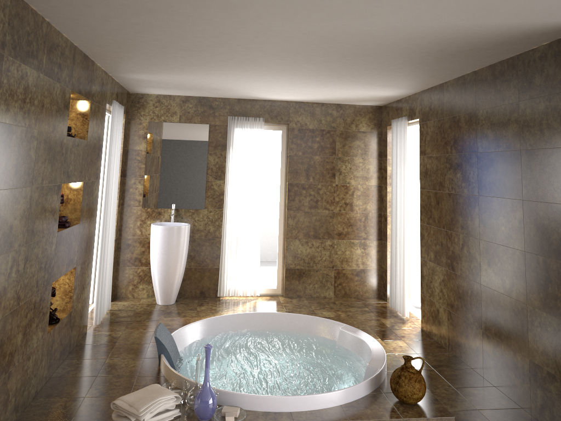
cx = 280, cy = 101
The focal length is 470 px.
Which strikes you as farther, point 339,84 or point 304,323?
point 339,84

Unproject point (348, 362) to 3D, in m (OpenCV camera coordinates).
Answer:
(0.54, 2.09, 3.80)

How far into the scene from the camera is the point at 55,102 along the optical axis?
3.33 m

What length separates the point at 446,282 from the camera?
444cm

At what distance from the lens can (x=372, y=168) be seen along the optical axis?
20.8 ft

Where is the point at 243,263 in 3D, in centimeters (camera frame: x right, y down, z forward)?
(-46, 202, 590)

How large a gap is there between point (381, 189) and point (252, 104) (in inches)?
80.6

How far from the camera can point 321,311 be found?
5.41 m

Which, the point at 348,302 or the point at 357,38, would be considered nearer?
the point at 357,38

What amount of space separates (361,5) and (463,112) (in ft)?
7.09

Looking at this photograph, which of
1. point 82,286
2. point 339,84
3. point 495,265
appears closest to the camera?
point 495,265

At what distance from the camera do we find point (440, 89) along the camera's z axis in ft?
15.6

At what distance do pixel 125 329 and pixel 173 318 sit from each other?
48 centimetres

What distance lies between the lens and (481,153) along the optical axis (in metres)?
3.97

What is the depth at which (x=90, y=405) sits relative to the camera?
314cm

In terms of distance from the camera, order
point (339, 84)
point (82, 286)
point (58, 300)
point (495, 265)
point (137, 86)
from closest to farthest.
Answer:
1. point (495, 265)
2. point (58, 300)
3. point (82, 286)
4. point (339, 84)
5. point (137, 86)

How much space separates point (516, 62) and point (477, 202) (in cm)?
122

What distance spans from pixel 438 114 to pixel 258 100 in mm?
2390

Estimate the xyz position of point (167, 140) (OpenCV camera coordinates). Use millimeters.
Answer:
(-1439, 490, 6022)

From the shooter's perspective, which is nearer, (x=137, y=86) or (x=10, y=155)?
(x=10, y=155)

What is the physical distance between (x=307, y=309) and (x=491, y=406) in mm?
2466

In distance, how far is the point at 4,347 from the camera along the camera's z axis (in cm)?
271

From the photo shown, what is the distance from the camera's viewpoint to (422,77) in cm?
451
